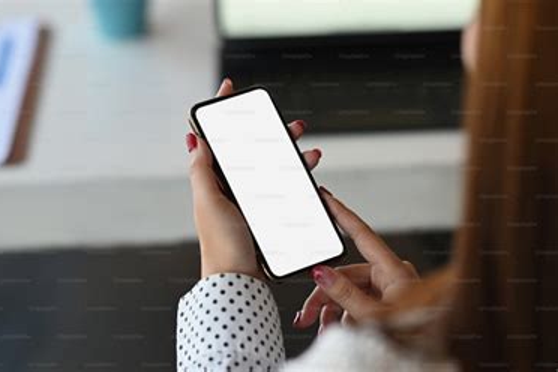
estimated depth of the black smartphone located at (267, 180) (inches) = 44.3
the black smartphone located at (267, 180) actual length (inches) = 5.5
the black smartphone located at (267, 180) physical width (inches) = 2.3
